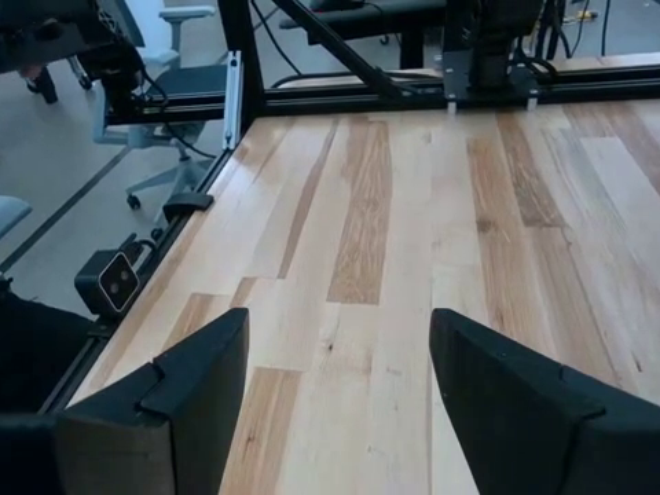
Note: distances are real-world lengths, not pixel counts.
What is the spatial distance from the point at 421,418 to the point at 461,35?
22.87 inches

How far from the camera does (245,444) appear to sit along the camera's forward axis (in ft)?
0.98

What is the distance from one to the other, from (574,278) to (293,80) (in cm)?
60.3

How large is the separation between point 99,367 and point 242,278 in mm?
147

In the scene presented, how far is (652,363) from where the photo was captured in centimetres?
32.3

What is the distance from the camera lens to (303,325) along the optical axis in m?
0.38

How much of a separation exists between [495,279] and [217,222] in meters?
0.30

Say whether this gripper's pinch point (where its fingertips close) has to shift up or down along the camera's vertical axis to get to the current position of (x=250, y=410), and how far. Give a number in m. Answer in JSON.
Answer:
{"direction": "down", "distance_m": 0.099}

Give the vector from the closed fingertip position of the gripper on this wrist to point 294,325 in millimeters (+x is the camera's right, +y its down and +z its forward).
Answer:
(-33, 47, 268)

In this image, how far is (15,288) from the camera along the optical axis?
1.73 m

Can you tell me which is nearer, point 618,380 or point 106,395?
point 106,395

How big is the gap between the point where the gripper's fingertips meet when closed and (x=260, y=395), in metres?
0.24

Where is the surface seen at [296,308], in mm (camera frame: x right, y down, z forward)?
(-30, 54, 394)

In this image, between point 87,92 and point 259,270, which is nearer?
point 259,270

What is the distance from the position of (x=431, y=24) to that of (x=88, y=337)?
0.95 m

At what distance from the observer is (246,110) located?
2.335 feet

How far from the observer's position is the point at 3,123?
326.4cm

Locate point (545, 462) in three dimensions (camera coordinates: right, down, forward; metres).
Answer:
(0.031, 0.031, 0.066)

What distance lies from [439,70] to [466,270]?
1.555 feet

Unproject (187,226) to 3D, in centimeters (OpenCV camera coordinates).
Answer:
(-16.5, -2.5, 50.9)

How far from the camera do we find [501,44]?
629mm

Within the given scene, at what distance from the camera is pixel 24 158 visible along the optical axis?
8.918 ft

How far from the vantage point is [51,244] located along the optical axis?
1.95 metres

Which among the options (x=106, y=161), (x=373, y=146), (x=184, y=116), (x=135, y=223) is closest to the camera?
(x=373, y=146)

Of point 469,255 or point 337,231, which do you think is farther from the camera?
point 337,231

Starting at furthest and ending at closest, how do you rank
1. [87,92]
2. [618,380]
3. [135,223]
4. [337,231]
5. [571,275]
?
[87,92], [135,223], [337,231], [571,275], [618,380]

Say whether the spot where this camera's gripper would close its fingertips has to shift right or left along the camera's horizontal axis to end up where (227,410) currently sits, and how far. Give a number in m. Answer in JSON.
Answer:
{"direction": "left", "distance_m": 0.022}
